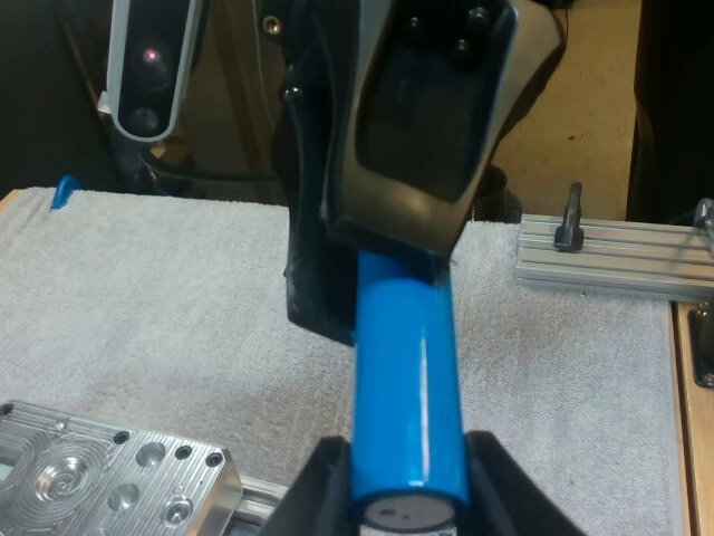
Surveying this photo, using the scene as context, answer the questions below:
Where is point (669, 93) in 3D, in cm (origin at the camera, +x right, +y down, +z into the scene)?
(38.2, -23.9, 87.6)

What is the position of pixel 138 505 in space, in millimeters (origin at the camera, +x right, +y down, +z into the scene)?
(-131, 127, 387)

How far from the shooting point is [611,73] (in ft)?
6.558

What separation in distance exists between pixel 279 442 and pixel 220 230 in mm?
272

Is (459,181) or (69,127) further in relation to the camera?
(69,127)

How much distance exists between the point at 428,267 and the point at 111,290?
0.559 m

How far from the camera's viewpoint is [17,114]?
1.058 m

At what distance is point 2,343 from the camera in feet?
1.904

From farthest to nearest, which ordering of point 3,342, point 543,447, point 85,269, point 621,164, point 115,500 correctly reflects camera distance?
point 621,164 > point 85,269 > point 3,342 > point 543,447 > point 115,500

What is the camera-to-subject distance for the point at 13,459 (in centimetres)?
42.5

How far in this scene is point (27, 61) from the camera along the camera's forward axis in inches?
40.01

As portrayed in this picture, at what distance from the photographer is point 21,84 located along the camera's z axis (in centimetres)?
103.6

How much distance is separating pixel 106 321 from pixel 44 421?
0.160 metres

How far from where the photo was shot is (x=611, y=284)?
56.2 cm

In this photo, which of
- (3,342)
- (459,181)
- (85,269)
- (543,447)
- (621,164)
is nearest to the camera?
(459,181)

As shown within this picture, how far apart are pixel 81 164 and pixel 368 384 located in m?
1.155

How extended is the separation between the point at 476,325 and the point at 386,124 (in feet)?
1.443

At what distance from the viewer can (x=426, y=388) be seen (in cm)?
8.9

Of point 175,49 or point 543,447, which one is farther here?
point 543,447

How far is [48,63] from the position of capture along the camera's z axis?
1016 millimetres

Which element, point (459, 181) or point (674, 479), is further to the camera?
point (674, 479)

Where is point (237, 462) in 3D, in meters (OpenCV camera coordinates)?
(-0.092, 0.125, 0.469)
